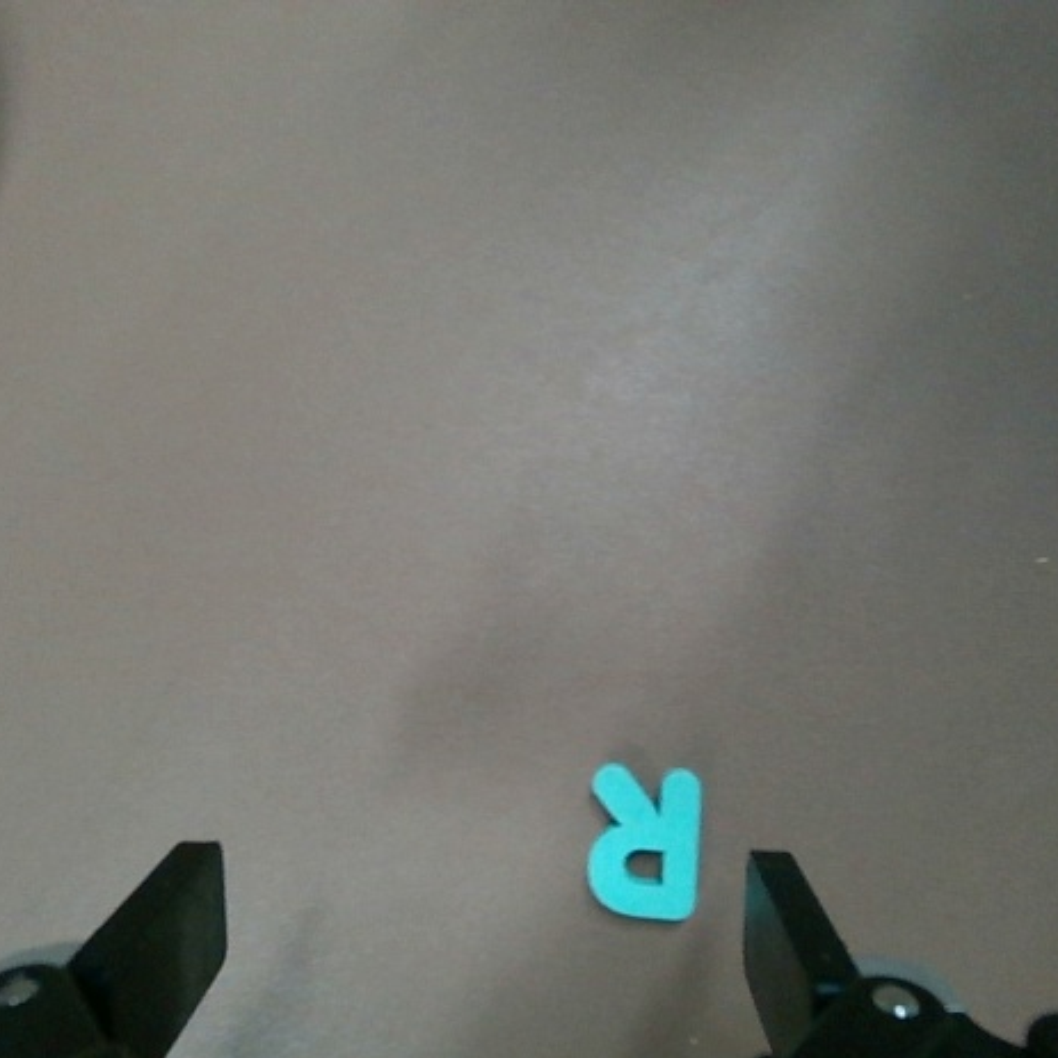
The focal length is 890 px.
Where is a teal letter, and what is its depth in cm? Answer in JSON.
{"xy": [663, 828], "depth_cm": 20.7}
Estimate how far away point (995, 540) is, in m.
0.22
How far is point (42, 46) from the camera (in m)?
0.26
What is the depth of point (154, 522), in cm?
23.2
